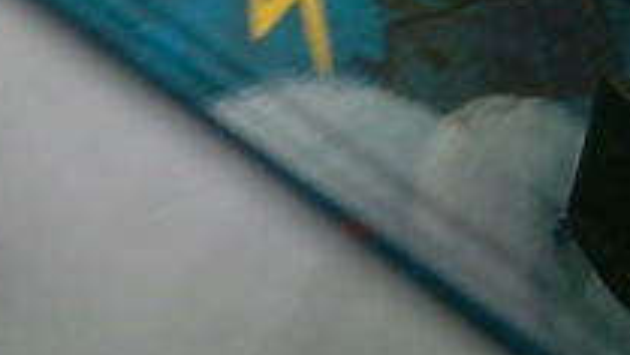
The scene depth at the spot at pixel 541,260 is 11 cm.
In camera coordinates, the spot at pixel 483,341 has a depth of 10 cm.
By my estimate, the spot at pixel 40,314 is 9 cm from the camera.
The real-world distance between the spot at pixel 324,185 and the spot at pixel 483,341 is approximately 3 cm.
The estimated depth of the spot at pixel 296,115 from the camera is 10 cm.
